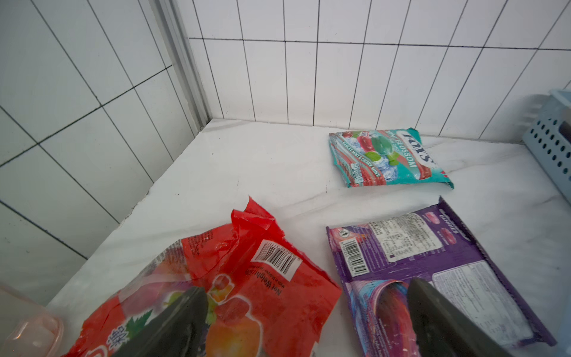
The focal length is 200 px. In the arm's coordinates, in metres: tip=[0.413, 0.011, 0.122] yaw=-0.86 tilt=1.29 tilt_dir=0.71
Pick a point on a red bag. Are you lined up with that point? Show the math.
Red bag: pixel (272, 296)
Going straight down, the gripper lands at: (294, 326)
Gap right in the image ≈ -0.016 m
Gap up in the image ≈ 0.017 m
Image right, in the arm's axes = (cos(yaw), sin(yaw)) = (cos(-0.86), sin(-0.86)) = (0.652, -0.758)
Image up, in the arm's axes = (-sin(yaw), cos(yaw)) = (0.758, 0.652)
Move = gap right × image right + gap up × image up = -0.016 × (0.652, -0.758) + 0.017 × (0.758, 0.652) = (0.002, 0.023) m
Goal = tip + move = (0.413, 0.011) + (0.002, 0.023) = (0.415, 0.034) m
Length of the move = √(0.002² + 0.023²) = 0.023 m
Lined up (within 0.02 m)? 0.023 ≥ 0.02, so no
